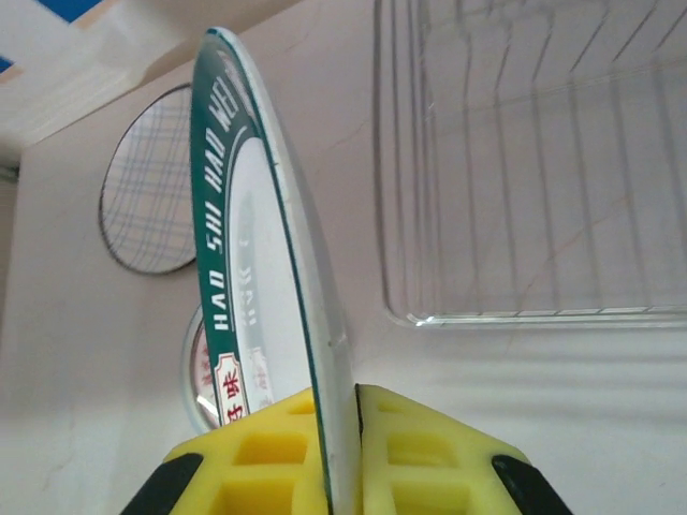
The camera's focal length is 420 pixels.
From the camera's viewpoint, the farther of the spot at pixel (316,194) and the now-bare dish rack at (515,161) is the spot at pixel (316,194).
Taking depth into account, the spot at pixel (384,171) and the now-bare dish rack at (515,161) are 0.13 m apart.
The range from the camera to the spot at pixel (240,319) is 0.19 m.
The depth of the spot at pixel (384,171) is 0.45 m.
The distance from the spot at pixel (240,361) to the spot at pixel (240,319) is 0.02 m.
